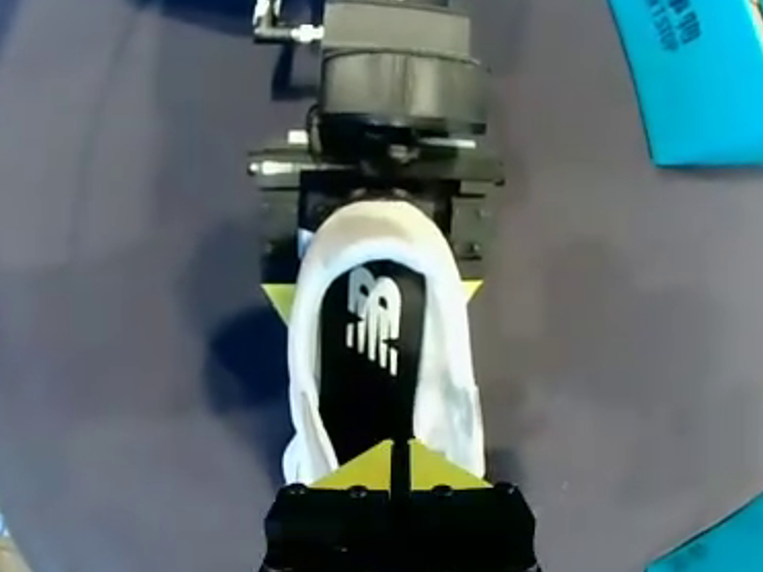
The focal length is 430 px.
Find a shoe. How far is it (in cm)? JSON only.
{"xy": [381, 365], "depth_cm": 24.3}
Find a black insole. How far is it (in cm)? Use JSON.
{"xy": [371, 313], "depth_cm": 23.9}
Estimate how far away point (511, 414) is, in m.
0.300
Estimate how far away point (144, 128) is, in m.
0.248
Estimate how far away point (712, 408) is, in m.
0.336
